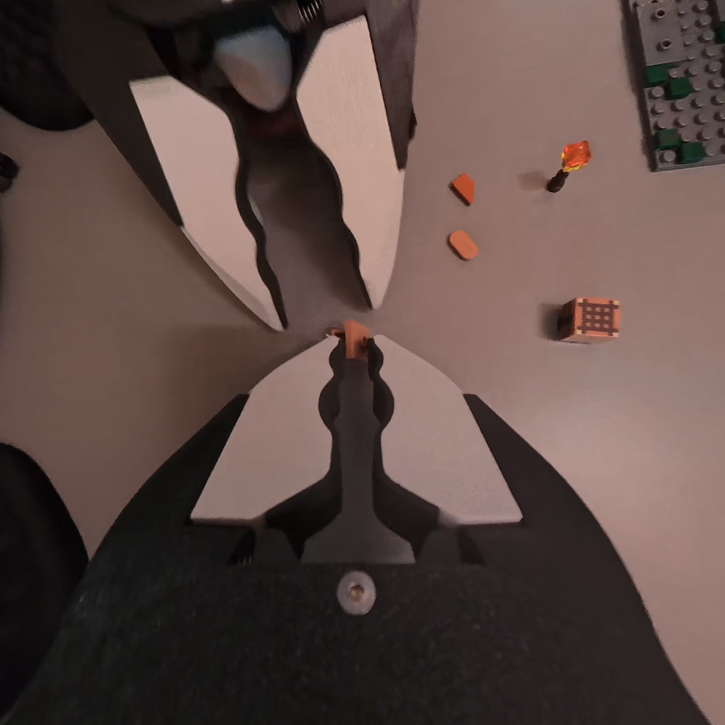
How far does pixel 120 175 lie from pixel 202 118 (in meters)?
0.14

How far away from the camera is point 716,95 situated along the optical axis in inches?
5.91

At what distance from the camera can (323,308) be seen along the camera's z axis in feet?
0.55

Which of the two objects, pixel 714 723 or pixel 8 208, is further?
pixel 8 208

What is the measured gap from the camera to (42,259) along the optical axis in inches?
7.58

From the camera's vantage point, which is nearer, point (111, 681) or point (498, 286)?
point (111, 681)

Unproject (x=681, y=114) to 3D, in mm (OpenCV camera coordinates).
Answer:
(144, -112, 151)

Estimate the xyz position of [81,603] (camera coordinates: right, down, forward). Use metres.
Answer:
(-0.044, 0.038, 0.051)

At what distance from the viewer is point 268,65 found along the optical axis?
0.373ft

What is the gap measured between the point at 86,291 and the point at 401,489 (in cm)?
21.4

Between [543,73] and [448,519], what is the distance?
0.706ft

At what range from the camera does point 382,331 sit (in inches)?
6.34

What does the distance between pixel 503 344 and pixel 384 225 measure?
7.7 cm

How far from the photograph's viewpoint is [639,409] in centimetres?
14.2

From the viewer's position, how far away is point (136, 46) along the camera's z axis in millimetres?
92

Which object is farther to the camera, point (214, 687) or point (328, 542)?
point (328, 542)

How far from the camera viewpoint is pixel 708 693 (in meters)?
0.13

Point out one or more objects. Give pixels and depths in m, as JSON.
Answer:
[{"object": "orange rounded tile", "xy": [462, 245], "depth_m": 0.157}, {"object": "orange slope", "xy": [462, 188], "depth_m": 0.161}, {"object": "patterned brown cube", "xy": [592, 320], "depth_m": 0.134}, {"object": "grey baseplate", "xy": [686, 109], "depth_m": 0.151}]
